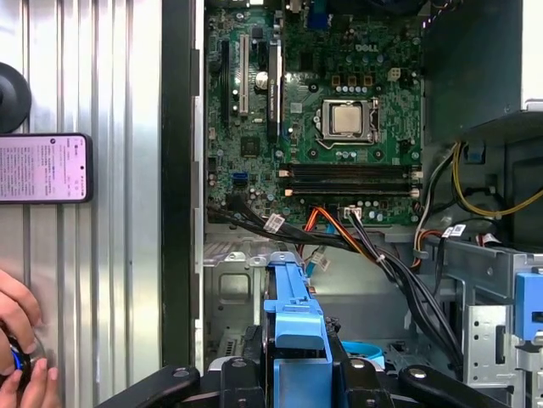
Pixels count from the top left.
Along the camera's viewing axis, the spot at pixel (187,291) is 0.22 metres out.
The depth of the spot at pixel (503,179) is 0.40 metres.
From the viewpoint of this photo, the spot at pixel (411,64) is 0.38 metres away.
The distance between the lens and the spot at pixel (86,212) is 0.39 metres.
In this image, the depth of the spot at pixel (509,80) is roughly 0.26 metres.
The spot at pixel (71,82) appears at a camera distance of 0.39 metres.
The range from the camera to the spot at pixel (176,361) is 0.22 metres.
